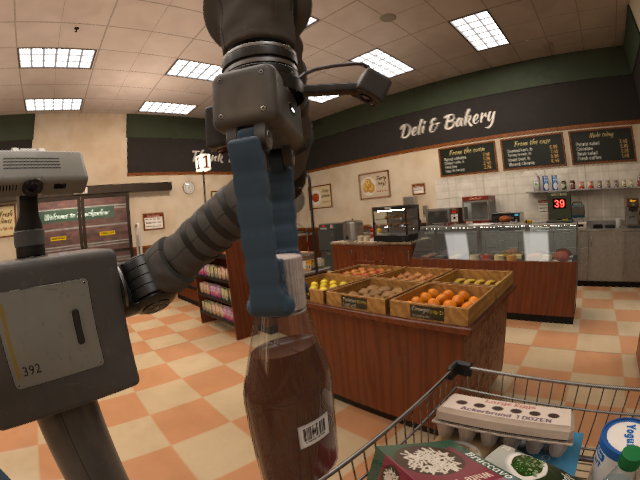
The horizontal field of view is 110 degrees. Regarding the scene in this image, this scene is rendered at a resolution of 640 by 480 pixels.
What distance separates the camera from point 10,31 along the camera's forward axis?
2151 millimetres

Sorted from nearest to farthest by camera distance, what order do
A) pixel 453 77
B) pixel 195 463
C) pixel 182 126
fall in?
pixel 195 463, pixel 453 77, pixel 182 126

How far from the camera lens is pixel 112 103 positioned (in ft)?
17.319

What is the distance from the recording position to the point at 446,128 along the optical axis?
6038 mm

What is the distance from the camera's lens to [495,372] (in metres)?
0.636

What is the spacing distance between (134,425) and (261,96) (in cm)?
249.9

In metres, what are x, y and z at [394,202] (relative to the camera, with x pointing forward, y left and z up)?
(7.169, -1.641, 0.826)

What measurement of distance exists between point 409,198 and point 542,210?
9.041 ft

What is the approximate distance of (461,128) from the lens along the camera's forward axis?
19.065 feet

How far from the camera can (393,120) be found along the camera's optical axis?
6897 mm

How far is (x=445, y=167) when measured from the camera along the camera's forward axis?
618.1 cm

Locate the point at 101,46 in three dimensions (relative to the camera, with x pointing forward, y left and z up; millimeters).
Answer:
(3302, 2976, 2635)

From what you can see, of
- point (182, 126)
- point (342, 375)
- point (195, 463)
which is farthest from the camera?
point (182, 126)

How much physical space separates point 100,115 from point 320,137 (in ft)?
17.934

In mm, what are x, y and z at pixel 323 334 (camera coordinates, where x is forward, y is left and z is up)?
(2203, -24, -643)

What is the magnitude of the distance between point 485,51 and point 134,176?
7.184 meters

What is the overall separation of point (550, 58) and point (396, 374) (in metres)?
5.923

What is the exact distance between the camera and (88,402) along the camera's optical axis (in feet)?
1.471

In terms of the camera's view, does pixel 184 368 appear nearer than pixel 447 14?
Yes

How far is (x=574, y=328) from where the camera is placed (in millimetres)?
2695

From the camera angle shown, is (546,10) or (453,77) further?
(453,77)

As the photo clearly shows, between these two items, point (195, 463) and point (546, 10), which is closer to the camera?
point (195, 463)

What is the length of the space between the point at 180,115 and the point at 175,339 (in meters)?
5.351
